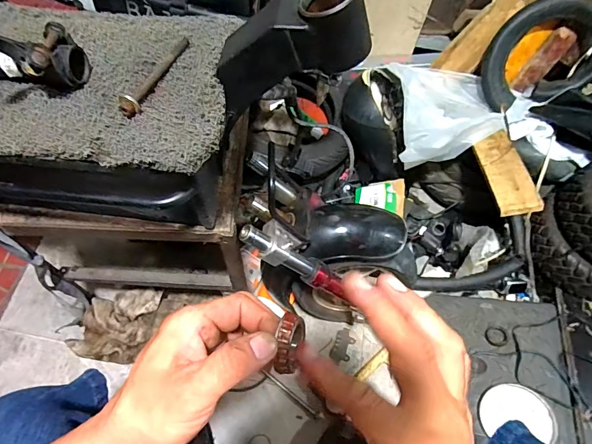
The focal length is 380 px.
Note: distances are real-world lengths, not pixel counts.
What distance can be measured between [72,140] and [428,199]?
0.881 meters

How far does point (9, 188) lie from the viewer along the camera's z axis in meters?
0.419

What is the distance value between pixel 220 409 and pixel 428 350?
627 millimetres

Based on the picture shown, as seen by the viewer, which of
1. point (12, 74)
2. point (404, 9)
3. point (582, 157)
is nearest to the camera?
point (12, 74)

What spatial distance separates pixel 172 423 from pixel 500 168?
804mm

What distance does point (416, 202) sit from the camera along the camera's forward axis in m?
1.012

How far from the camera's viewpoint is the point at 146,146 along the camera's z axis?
35.6 cm

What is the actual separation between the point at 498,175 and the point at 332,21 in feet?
2.028

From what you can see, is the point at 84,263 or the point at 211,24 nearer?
the point at 211,24

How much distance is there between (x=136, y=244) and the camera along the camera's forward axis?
90.0 centimetres

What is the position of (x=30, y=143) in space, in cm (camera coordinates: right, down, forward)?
(-26.6, -7.8, 36.3)

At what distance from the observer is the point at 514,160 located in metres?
0.810

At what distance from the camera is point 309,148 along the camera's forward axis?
36.47 inches

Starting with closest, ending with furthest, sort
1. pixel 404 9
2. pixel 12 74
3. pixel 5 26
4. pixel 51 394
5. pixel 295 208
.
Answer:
pixel 51 394 < pixel 12 74 < pixel 5 26 < pixel 295 208 < pixel 404 9

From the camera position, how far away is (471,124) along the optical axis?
2.695ft

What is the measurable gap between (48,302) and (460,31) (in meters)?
1.142

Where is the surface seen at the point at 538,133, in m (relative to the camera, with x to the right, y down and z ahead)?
(0.517, -0.186, 0.877)

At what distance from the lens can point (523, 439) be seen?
393 mm

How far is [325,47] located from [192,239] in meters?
0.309

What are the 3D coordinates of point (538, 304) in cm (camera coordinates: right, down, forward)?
(51.3, 17.9, 84.6)

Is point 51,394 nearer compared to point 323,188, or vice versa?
point 51,394

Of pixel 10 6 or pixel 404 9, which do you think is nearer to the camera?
pixel 10 6

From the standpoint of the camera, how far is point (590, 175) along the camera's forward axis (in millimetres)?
801
